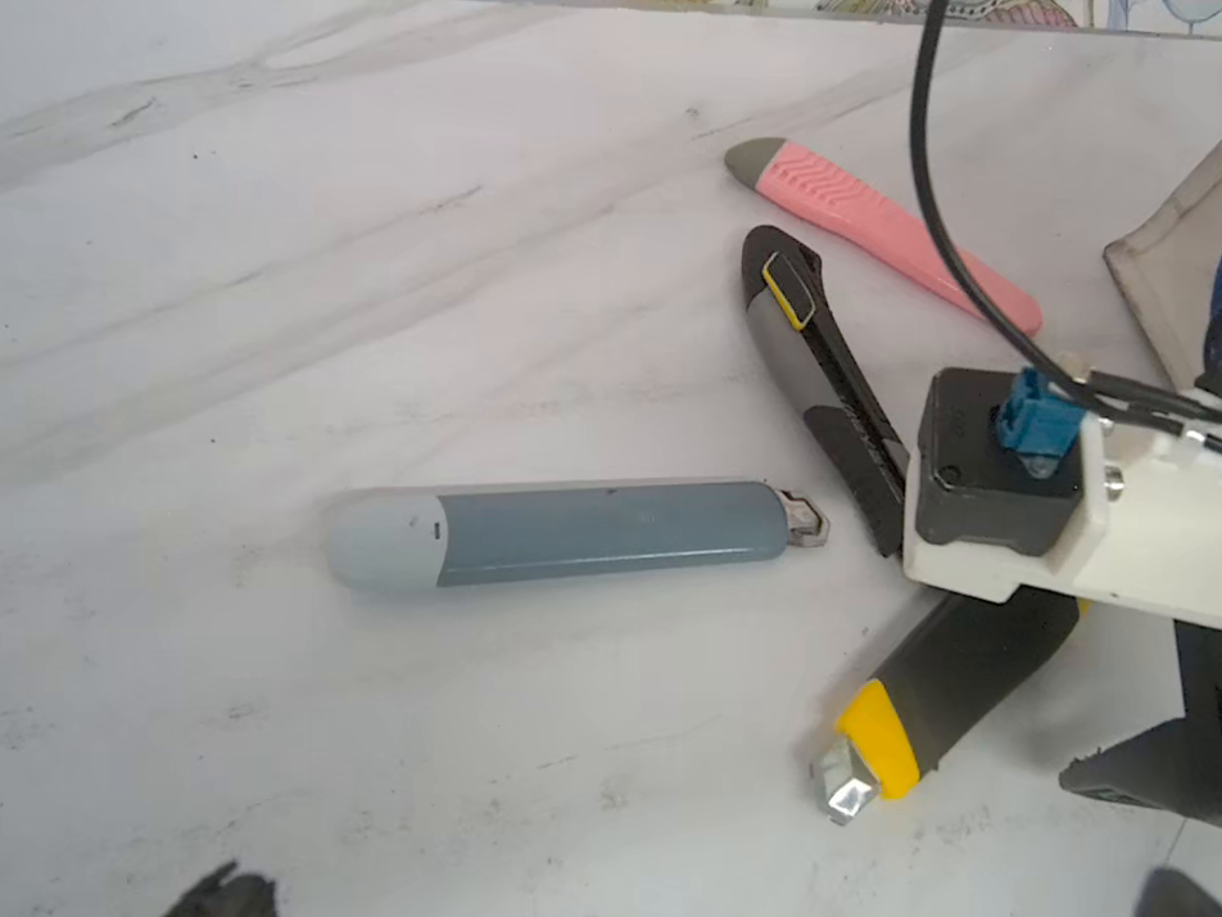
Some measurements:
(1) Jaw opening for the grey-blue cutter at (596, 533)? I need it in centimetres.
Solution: 2.9 cm.
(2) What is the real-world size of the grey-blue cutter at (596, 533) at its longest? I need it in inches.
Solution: 6.4 in.
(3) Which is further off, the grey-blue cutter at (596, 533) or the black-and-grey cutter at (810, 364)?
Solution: The black-and-grey cutter.
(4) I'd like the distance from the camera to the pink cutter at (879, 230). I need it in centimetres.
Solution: 38.9 cm.
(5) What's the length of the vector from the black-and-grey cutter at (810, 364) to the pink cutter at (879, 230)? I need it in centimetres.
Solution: 9.3 cm.
